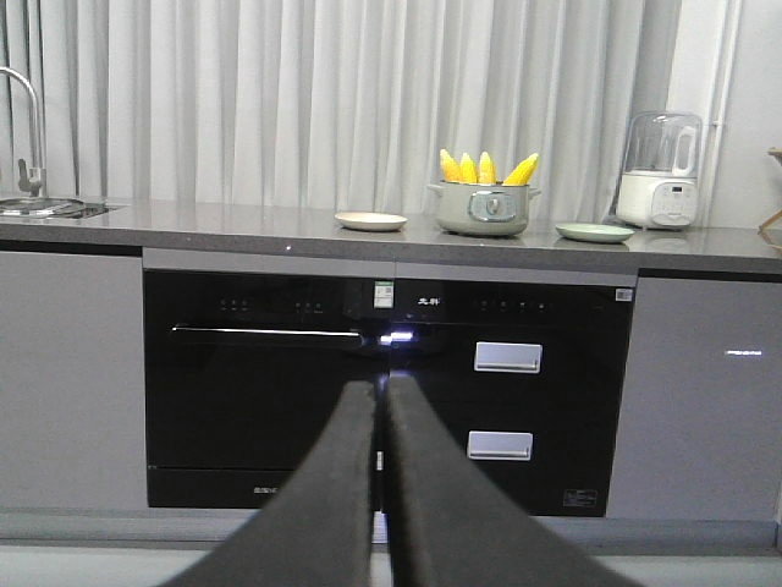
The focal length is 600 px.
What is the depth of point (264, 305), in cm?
142.9
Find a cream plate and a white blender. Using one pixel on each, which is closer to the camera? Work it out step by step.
Cream plate: pixel (359, 220), depth ≈ 164.9 cm
White blender: pixel (657, 188), depth ≈ 183.1 cm
Depths: 164.9 < 183.1
Closer to the camera: cream plate
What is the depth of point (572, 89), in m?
1.98
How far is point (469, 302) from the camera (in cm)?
145.8
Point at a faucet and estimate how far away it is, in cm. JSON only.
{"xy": [31, 176], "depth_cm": 179.6}
